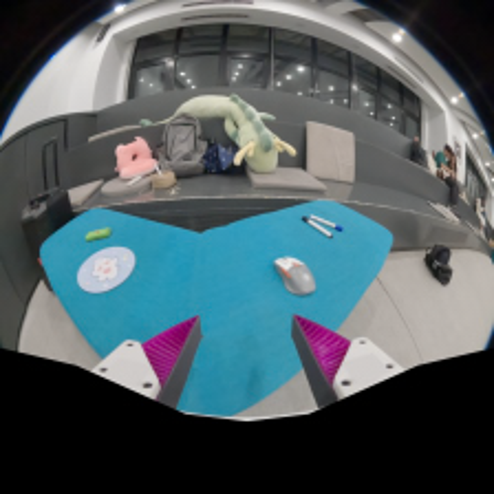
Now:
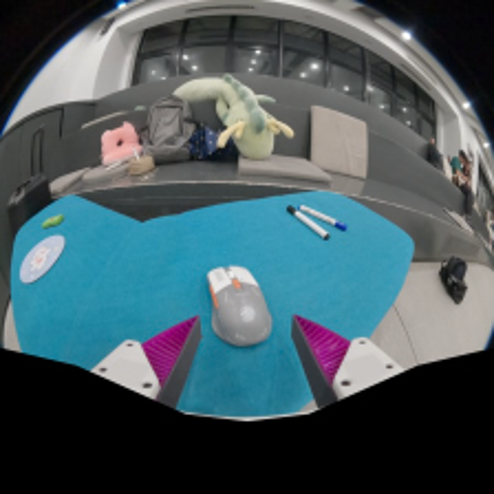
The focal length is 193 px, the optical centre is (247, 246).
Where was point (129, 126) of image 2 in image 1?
[142, 142]
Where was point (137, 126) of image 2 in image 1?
[152, 142]
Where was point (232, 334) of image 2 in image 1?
[300, 288]
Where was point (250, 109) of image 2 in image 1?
[259, 130]
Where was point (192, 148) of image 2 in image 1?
[207, 164]
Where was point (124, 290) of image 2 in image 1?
[221, 278]
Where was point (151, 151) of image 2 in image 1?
[170, 166]
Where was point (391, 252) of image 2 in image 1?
[374, 244]
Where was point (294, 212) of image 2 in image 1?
[307, 221]
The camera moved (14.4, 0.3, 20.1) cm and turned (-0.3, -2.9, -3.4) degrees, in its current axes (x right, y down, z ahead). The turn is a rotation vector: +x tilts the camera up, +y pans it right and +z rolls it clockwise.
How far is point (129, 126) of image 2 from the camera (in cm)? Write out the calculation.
Match in image 1: (142, 142)
Lens distortion: too large to triangulate
Depth: about 93.0 cm
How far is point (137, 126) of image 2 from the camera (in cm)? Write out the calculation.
Match in image 1: (152, 142)
Lens distortion: too large to triangulate
Depth: about 96.1 cm
